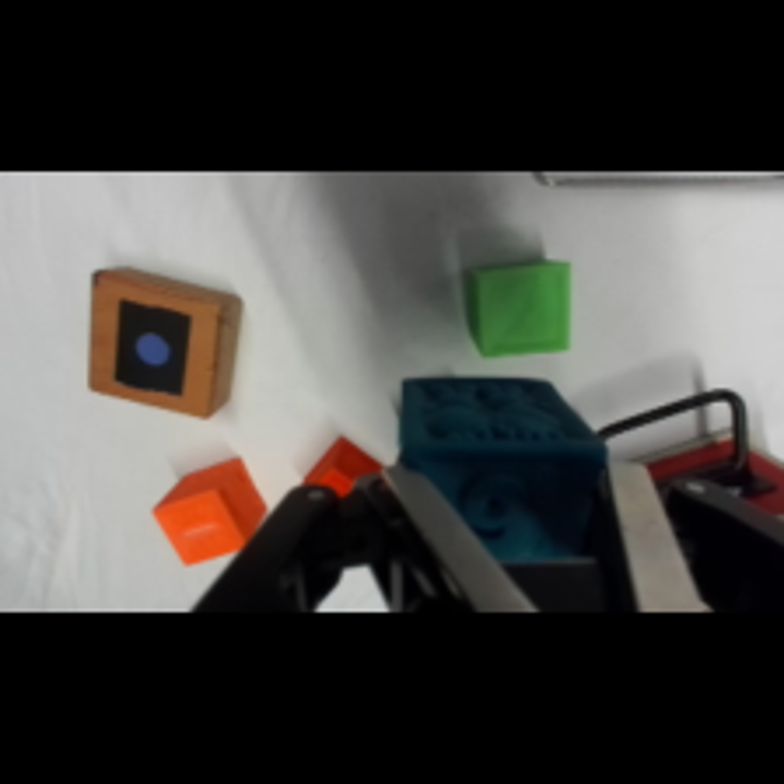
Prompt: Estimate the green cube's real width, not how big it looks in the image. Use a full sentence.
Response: A gripper closing on the green cube needs an opening of about 60mm.

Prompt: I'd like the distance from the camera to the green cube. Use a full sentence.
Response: The image puts the green cube at a depth of 266mm.

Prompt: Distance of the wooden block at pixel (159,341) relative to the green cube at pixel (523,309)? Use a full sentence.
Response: The wooden block at pixel (159,341) lies at a distance from the green cube at pixel (523,309) of about 243mm.

